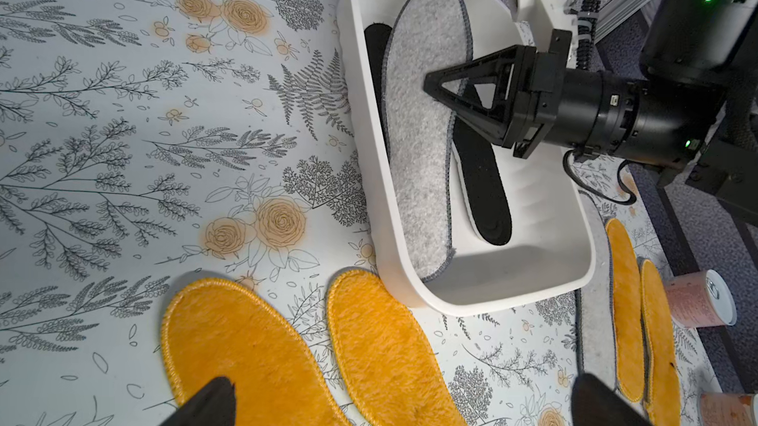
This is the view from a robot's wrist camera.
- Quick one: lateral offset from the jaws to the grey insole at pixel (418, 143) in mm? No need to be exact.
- 18mm right
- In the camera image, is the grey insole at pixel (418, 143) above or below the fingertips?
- above
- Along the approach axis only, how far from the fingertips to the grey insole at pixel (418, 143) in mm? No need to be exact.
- 225mm
